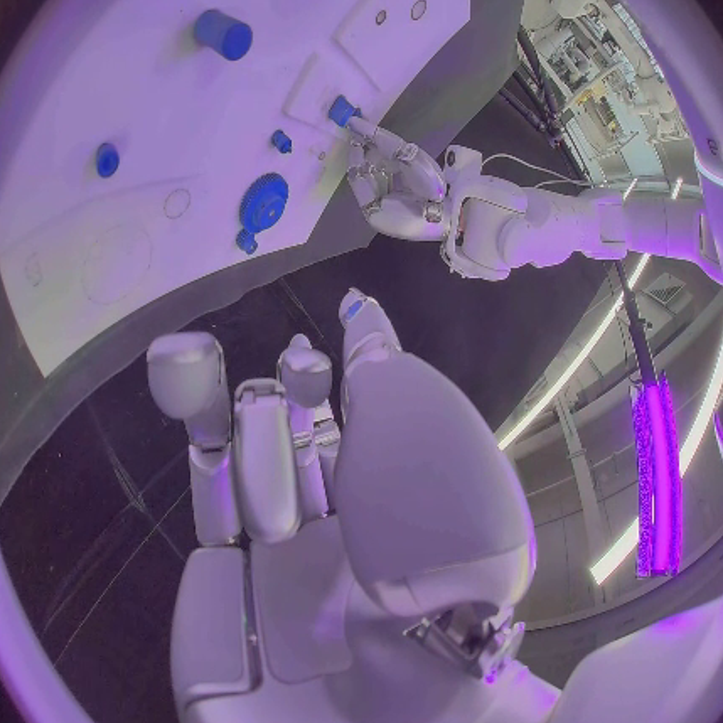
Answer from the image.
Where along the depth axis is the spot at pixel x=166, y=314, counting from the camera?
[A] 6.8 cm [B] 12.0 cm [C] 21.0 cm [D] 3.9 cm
[C]

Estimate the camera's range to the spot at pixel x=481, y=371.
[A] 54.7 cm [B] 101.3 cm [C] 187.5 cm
[B]

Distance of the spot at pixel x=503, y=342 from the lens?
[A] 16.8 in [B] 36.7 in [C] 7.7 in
[B]

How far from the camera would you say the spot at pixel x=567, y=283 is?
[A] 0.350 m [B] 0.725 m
[B]

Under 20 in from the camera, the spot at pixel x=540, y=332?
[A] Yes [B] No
[B]

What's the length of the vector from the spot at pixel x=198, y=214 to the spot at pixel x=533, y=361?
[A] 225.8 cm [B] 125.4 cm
[B]

